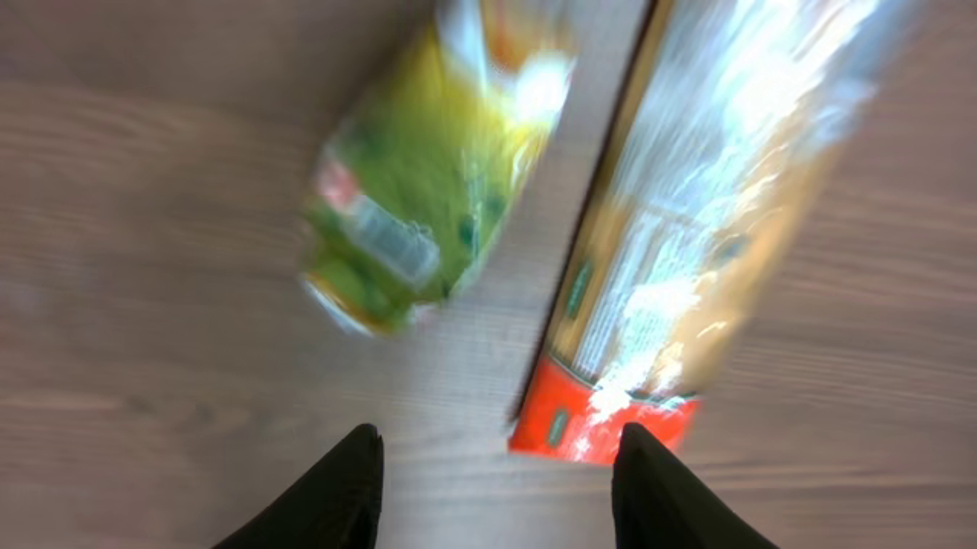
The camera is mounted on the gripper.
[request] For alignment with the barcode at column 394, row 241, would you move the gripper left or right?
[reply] left
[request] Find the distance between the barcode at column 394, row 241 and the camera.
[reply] 18.7 centimetres
